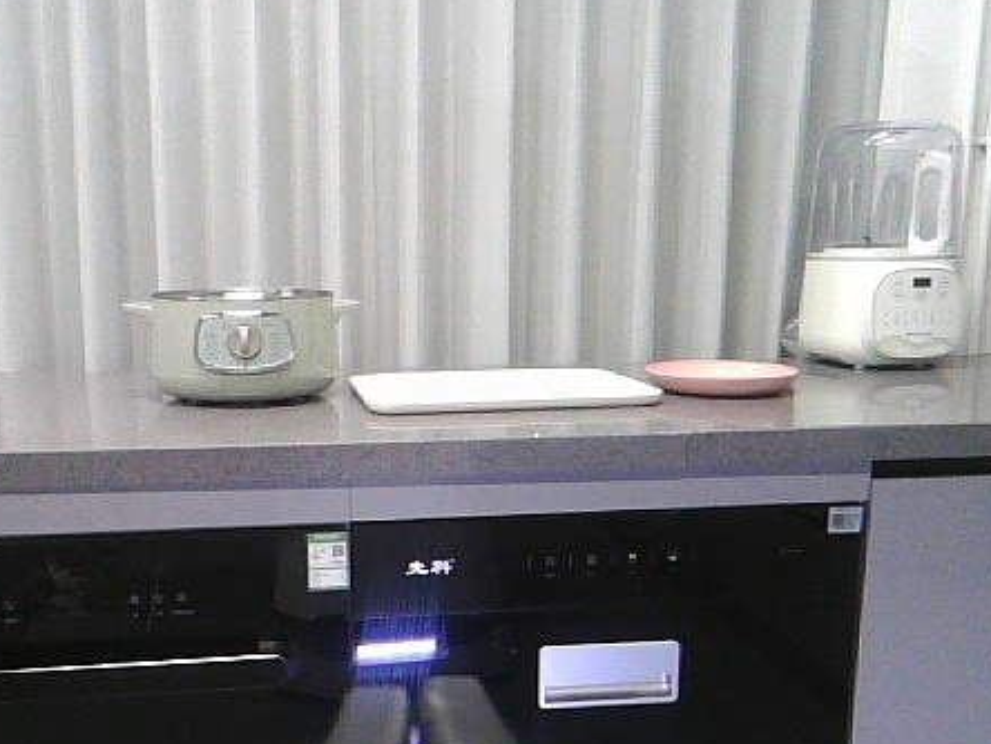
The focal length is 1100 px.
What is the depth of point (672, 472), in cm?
121.2
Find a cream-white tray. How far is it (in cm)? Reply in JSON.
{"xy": [507, 389], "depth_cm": 145.1}
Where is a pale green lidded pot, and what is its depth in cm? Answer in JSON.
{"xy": [239, 345], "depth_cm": 132.2}
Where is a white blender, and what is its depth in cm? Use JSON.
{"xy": [880, 246], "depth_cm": 170.1}
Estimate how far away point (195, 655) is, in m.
1.18
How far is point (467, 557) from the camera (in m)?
1.21
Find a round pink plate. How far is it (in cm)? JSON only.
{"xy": [719, 376], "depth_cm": 146.8}
